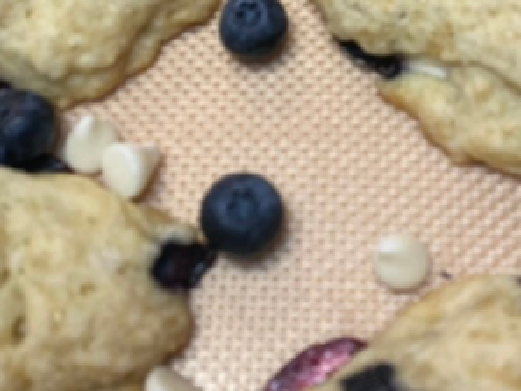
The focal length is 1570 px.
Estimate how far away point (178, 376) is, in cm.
24.1
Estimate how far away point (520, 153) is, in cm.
24.7
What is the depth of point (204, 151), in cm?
25.7
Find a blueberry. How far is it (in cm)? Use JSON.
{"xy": [241, 214], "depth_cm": 24.3}
